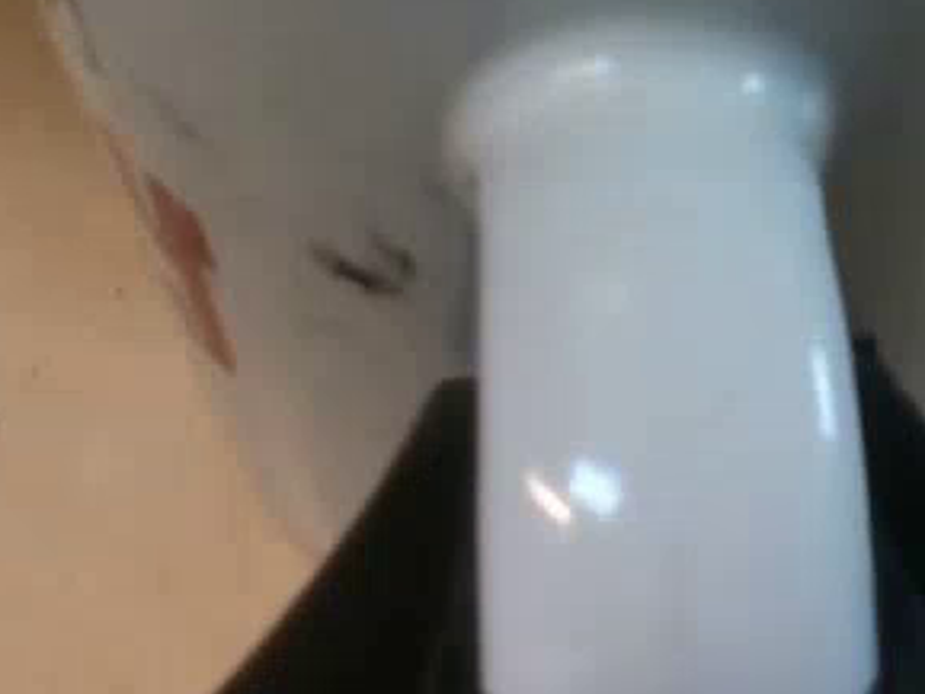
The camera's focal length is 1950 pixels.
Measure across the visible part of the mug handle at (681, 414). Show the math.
Physical span ≈ 1.7 cm
Endpoints: (482, 426), (856, 405)
Span in pixels = sqrt((856 - 482)^2 + (426 - 405)^2) = 375 px
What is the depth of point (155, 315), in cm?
30.6
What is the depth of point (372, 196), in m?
0.112
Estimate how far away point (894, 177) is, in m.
0.119
